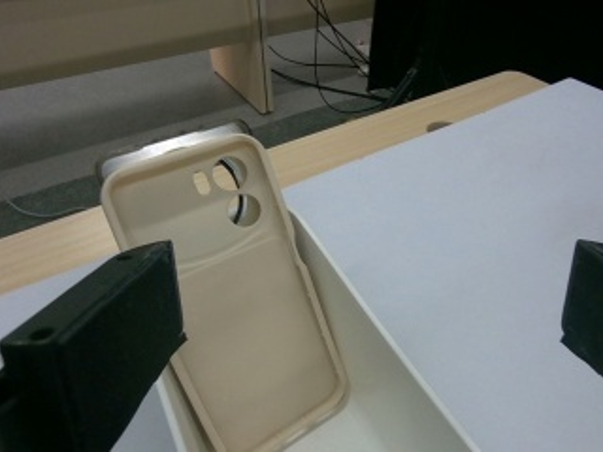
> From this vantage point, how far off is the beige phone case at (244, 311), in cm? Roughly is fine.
Around 23 cm.
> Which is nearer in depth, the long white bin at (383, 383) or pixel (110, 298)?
It looks like pixel (110, 298) is nearer.
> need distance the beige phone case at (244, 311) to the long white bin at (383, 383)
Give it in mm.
I'd say 83 mm.
